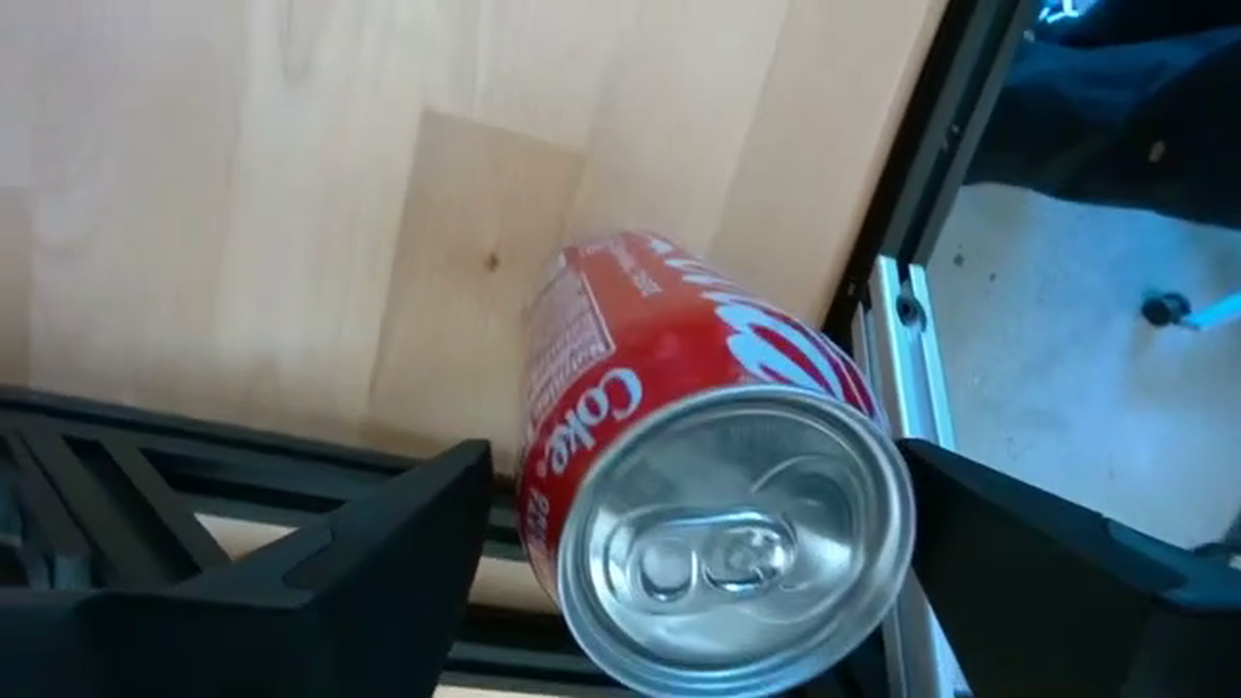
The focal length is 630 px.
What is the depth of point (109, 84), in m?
0.162
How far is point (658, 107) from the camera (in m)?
0.187
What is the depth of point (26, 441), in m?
0.161
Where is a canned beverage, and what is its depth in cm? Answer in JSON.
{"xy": [718, 497], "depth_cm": 8.7}
